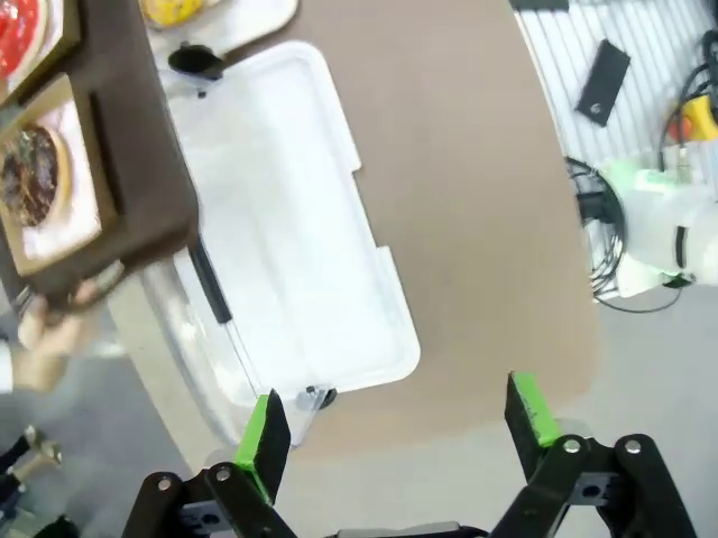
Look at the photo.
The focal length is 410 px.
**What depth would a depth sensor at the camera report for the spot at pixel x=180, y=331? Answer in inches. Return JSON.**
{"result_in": 20.8}

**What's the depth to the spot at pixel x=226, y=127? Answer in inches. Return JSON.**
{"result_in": 18.4}

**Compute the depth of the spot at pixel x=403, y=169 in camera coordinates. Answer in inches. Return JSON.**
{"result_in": 19.3}

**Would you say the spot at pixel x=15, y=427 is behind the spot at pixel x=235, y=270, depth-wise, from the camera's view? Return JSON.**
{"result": true}

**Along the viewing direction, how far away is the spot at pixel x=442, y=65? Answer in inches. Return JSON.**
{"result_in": 18.0}

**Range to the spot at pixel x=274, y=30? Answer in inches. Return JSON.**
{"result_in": 17.3}

